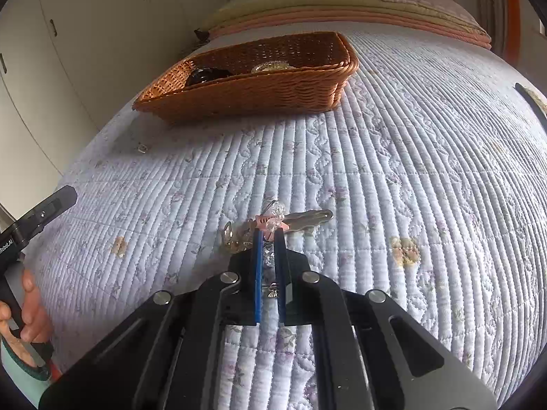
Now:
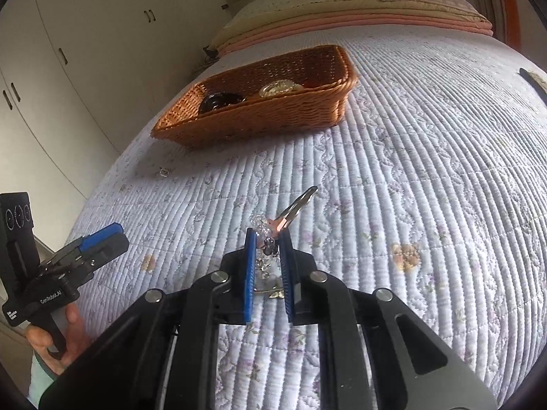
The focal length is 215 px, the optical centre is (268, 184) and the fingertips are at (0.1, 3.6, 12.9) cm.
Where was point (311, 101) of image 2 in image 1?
[309, 80]
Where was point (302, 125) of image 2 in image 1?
[295, 106]
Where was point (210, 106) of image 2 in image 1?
[197, 81]
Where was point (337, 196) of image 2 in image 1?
[331, 182]
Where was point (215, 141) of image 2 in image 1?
[199, 117]
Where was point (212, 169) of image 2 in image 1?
[194, 146]
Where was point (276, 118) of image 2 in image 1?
[268, 96]
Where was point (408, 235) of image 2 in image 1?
[407, 229]
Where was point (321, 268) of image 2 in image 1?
[314, 260]
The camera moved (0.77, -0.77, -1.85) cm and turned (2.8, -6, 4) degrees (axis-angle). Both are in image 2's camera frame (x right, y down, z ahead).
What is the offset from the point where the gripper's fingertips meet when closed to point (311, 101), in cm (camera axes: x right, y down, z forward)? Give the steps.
Same point in image 1: (309, 80)
Lens distortion: large, but it has little effect on this depth
With the camera's turn undone = (309, 80) rotated by (-2.8, 6, -4) degrees = (325, 87)
Disparity in x = 325 - 311 = 14 px
Pixels from centre = 325 - 268 = 57 px
Depth = (focal length * move right - pixels from centre * move ahead) / disparity = (215 * 0.77 - 57 * (-1.85)) / 14 = (165.55 - (-105.45)) / 14 = 271 / 14 = 19.4 cm
Right of the camera ≈ 4.1 cm
Down from the camera ≈ -8.0 cm
Offset = (right, down, depth) - fingertips = (4.1, -8.0, 19.4) - (0.1, 3.6, 12.9) = (4.0, -11.6, 6.5) cm
Would the fingertips close on that exact spot? no
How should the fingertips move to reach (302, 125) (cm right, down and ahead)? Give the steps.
Same point in image 1: (295, 106)
Lens distortion: too large to triangulate
Depth by eye ≈ 23.9 cm
Right of the camera ≈ 3.9 cm
Down from the camera ≈ -6.8 cm
Offset = (right, down, depth) - fingertips = (3.9, -6.8, 23.9) - (0.1, 3.6, 12.9) = (3.8, -10.4, 11.0) cm
Would the fingertips close on that exact spot? no
